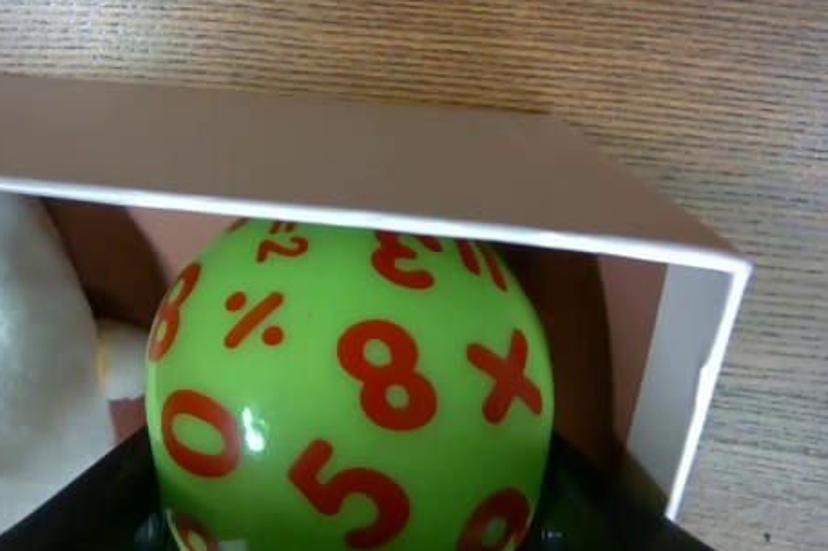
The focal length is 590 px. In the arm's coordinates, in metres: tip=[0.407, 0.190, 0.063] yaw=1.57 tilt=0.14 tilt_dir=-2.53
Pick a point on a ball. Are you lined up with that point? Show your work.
Ball: pixel (348, 385)
Where the gripper would land: (383, 270)
Gap right in the image ~ 0.001 m
Gap up in the image ~ 0.023 m (as if seen from straight overhead; perspective puts the point's pixel below the landing spot)
Image right, in the arm's axes = (cos(yaw), sin(yaw)) = (cos(1.57), sin(1.57)) = (0.001, 1.000)
Image up, in the arm's axes = (-sin(yaw), cos(yaw)) = (-1.000, 0.001)
Move = gap right * image right + gap up * image up = 0.001 * (0.001, 1.000) + 0.023 * (-1.000, 0.001) = (-0.023, 0.001) m
Goal = tip + move = (0.407, 0.190) + (-0.023, 0.001) = (0.384, 0.191) m
Length of the move = sqrt((-0.023)**2 + 0.001**2) = 0.023 m
Lined up (within 0.02 m)? 0.023 >= 0.02, so no
